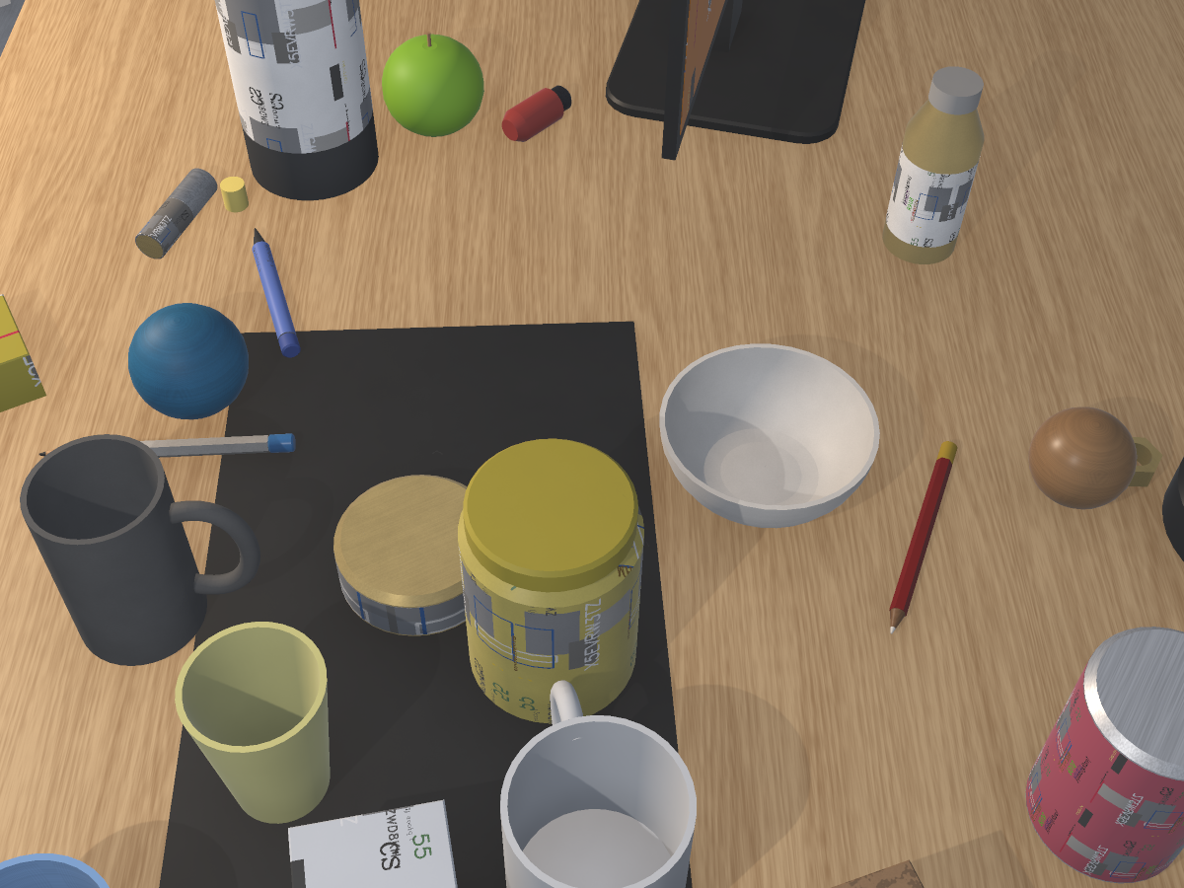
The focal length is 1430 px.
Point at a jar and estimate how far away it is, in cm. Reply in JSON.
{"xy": [551, 575], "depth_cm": 61.4}
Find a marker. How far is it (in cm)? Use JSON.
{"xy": [275, 297], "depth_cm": 88.6}
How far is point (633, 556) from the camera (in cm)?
64.2
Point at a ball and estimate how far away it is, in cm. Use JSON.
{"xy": [1082, 458], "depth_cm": 76.5}
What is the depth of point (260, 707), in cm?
68.0
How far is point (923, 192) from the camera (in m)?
0.891
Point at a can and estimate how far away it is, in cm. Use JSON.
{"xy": [1117, 762], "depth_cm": 59.5}
